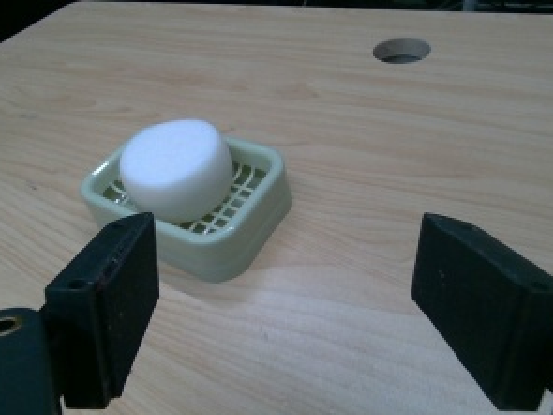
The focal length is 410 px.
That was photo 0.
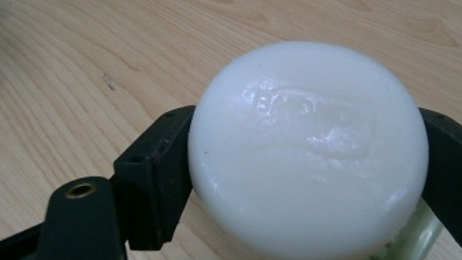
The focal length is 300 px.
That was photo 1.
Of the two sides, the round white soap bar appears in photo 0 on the left.
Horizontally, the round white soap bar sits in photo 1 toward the right.
